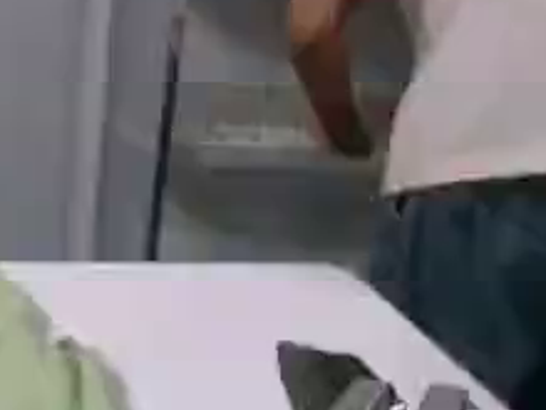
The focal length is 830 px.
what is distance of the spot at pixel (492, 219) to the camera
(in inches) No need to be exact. about 32 in
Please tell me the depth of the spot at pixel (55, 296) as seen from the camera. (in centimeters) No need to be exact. about 58 cm
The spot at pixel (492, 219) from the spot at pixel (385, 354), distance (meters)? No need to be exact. about 0.24 m
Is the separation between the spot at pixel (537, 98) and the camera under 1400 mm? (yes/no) yes
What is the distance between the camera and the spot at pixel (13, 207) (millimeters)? about 1874 mm
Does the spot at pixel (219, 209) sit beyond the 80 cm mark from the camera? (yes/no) yes
